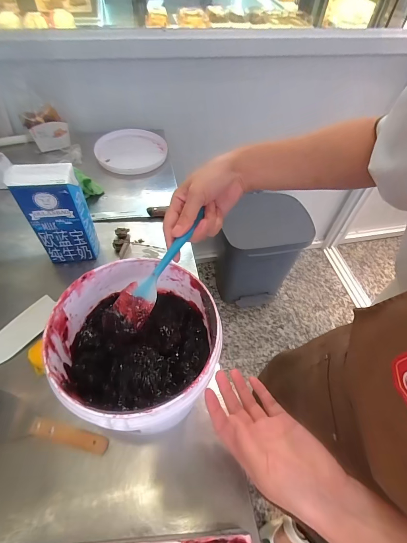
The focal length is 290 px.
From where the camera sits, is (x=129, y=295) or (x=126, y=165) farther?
(x=126, y=165)

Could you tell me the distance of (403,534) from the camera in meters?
0.237

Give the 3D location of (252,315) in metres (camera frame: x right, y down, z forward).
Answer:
(0.246, 0.220, 1.467)

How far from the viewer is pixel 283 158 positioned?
1.209ft

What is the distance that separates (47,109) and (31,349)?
2.075 feet

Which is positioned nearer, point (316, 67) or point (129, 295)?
point (129, 295)

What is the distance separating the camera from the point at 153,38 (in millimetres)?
742

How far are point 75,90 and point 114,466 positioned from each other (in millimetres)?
955

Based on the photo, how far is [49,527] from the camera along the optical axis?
1.242ft

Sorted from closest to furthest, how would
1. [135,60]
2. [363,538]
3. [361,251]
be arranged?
[363,538]
[135,60]
[361,251]

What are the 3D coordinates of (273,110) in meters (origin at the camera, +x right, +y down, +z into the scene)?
(0.268, -0.615, 1.125)

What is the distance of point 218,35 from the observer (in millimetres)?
790

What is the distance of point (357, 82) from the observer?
1.050 metres

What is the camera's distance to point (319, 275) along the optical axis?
5.353ft

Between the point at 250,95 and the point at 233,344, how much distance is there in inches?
39.90

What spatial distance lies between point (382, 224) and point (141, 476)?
6.013 ft

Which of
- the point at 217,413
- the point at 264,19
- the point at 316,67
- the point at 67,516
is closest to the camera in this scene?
the point at 217,413

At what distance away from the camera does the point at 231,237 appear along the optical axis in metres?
1.068

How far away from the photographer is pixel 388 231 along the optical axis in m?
1.759

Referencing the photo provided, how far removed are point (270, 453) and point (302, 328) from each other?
1.220m

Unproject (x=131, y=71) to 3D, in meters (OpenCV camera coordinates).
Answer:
(-0.202, -0.564, 0.831)

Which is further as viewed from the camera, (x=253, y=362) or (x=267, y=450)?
(x=253, y=362)

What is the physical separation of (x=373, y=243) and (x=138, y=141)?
59.78 inches
